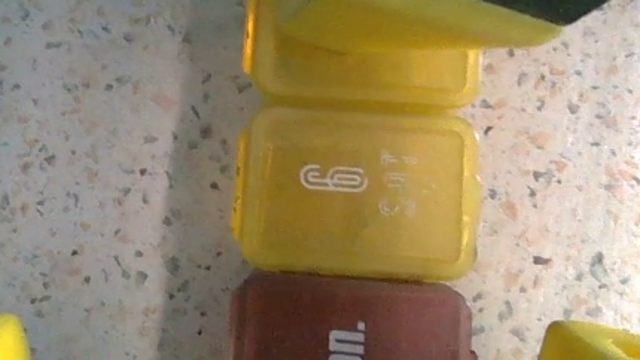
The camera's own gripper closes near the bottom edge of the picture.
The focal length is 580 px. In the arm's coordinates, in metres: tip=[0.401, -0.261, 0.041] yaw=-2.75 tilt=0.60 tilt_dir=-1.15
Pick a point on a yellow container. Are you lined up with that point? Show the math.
Yellow container: pixel (356, 192)
Spot straight below the gripper: (282, 346)
Error right in the image: about 0.013 m
Error up in the image: about 0.025 m
Image right, in the arm's axes = (cos(yaw), sin(yaw)) = (cos(-2.75), sin(-2.75)) = (-0.924, -0.382)
Image up, in the arm's axes = (-sin(yaw), cos(yaw)) = (0.382, -0.924)
Move = error right * image right + error up * image up = 0.013 * (-0.924, -0.382) + 0.025 * (0.382, -0.924) = (-0.002, -0.028) m
Target = tip + move = (0.401, -0.261) + (-0.002, -0.028) = (0.399, -0.289) m
Length of the move = sqrt((-0.002)^2 + (-0.028)^2) = 0.028 m
Lined up (within 0.02 m)? 0.028 >= 0.02, so no
